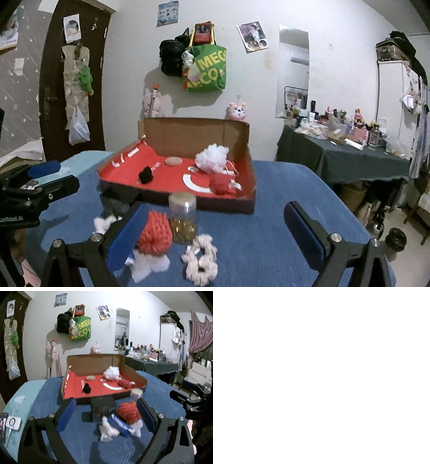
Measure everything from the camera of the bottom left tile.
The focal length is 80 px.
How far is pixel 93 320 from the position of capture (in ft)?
3.67

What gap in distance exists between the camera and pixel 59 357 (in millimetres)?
1142

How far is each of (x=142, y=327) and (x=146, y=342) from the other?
0.36 meters

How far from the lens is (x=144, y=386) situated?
0.34 meters

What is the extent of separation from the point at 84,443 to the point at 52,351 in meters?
1.25

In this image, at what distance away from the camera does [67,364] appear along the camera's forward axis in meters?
0.43

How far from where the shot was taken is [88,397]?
10.34 inches

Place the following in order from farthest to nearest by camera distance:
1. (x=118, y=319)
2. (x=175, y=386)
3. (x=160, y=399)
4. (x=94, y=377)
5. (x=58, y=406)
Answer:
(x=175, y=386) > (x=118, y=319) > (x=94, y=377) > (x=160, y=399) > (x=58, y=406)

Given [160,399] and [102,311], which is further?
[102,311]

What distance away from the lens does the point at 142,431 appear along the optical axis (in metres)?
0.18

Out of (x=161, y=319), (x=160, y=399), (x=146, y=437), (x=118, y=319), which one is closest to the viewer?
(x=146, y=437)

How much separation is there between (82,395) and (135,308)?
1.89 meters

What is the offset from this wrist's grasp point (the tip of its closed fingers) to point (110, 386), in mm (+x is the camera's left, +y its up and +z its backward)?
(-21, -17, -280)

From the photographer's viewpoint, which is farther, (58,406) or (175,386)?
(175,386)

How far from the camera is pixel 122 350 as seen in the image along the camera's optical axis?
142.4cm

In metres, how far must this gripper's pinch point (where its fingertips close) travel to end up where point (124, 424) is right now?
0.12

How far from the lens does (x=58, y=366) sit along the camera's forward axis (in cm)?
121.6

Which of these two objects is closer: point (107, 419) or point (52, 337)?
point (107, 419)

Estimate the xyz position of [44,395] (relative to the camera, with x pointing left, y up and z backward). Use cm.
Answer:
(27.9, -9.1, -28.9)

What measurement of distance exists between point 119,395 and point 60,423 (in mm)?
270

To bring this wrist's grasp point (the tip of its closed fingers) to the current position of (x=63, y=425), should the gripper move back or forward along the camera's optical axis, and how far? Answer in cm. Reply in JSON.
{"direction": "back", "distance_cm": 6.5}

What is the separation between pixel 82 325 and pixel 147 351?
1.20 m

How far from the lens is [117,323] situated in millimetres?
1250

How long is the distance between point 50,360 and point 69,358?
0.87 m

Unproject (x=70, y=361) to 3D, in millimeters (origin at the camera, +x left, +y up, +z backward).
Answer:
(206, 87, -447)

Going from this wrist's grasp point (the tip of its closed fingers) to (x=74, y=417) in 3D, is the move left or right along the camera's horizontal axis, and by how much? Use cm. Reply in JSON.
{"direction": "left", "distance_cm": 9.7}

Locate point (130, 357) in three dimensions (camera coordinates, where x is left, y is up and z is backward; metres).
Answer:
(-0.362, 0.266, -1.154)
